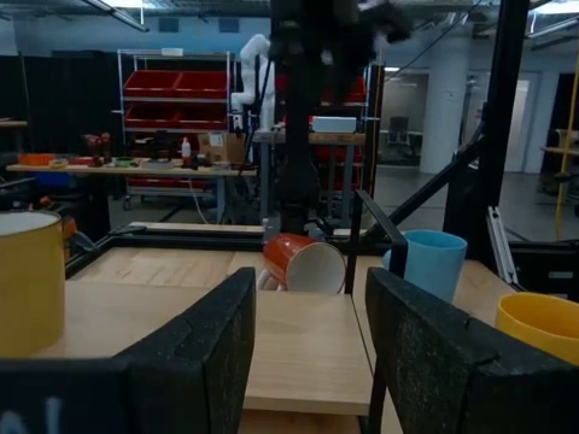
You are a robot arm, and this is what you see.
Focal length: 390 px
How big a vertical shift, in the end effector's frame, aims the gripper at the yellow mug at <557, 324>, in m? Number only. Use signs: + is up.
-0.16

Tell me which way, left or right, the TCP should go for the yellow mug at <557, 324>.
right

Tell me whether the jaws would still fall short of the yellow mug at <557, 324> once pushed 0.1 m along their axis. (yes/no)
yes

